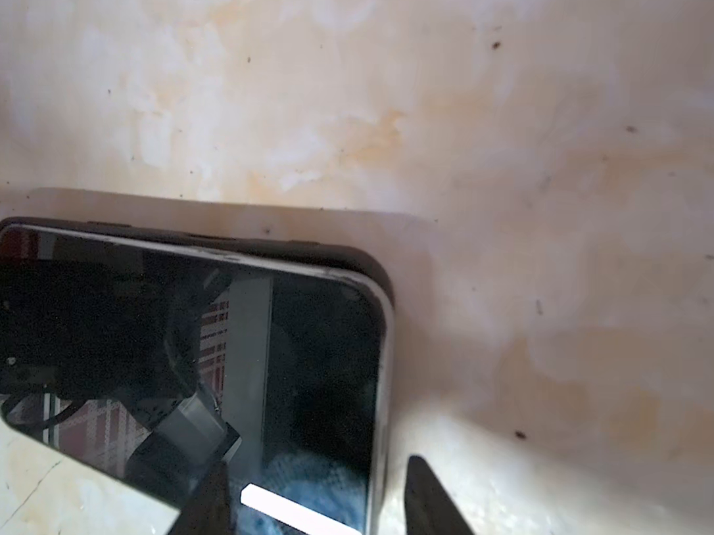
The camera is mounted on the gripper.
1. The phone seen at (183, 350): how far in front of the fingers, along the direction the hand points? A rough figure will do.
0.04 m more.
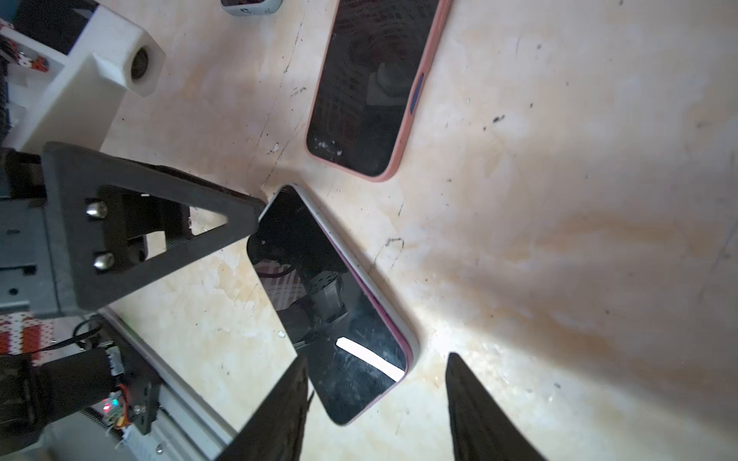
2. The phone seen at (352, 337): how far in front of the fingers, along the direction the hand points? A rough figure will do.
0.05 m more.
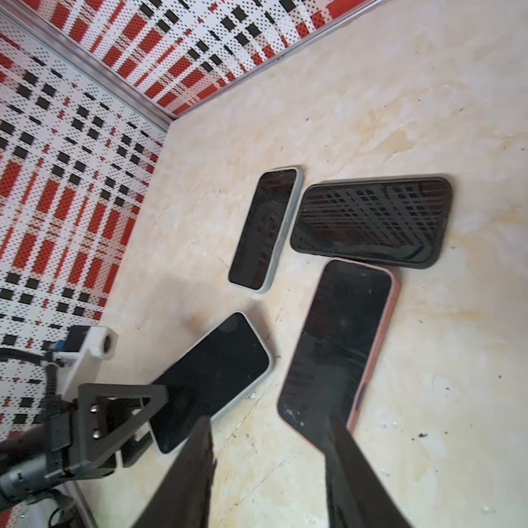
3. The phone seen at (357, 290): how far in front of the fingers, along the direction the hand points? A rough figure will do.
0.17 m more.
